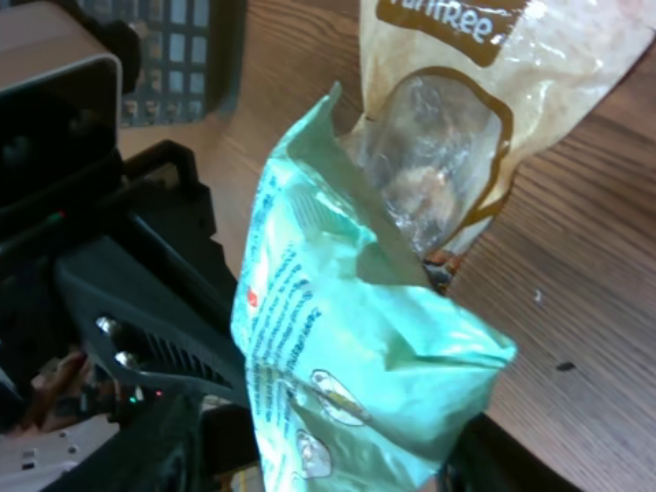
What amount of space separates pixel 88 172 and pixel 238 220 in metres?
0.422

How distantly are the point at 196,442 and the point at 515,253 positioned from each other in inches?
6.99

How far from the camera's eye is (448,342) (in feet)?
0.241

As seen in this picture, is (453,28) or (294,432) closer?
(294,432)

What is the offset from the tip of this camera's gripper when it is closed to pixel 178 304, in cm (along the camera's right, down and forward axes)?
(-4.6, -1.6, 4.5)

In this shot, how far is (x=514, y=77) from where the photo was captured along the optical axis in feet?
0.615

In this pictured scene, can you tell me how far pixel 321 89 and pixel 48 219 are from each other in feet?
0.850

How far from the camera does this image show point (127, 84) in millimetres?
136

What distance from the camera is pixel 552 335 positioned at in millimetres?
206

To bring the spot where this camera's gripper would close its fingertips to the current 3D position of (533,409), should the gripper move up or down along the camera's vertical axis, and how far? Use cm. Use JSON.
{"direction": "down", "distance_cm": 4.6}

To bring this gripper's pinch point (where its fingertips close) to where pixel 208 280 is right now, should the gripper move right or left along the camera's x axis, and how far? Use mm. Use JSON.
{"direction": "left", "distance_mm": 39}

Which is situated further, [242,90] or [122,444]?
[242,90]

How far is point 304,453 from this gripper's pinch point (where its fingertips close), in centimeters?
1.4

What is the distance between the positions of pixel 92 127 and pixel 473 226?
17.9 centimetres

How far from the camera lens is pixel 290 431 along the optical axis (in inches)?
4.01

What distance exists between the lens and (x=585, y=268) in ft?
0.622

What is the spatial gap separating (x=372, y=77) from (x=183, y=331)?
166mm

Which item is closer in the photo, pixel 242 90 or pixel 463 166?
pixel 463 166

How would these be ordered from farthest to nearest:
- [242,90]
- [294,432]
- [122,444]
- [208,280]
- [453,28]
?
[242,90] > [453,28] > [208,280] > [294,432] > [122,444]

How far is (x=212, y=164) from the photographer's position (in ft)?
2.095

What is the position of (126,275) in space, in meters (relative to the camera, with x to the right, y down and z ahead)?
(-0.064, 0.009, 0.139)

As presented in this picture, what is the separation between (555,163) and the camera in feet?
0.647

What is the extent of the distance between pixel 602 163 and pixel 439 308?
146 mm

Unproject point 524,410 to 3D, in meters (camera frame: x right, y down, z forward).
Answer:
(0.099, 0.083, 0.223)

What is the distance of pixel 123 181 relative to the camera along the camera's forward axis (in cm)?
17.0

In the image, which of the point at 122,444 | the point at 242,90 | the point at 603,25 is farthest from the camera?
the point at 242,90

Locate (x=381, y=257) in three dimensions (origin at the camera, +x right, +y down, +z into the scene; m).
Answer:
(0.010, 0.002, 0.086)
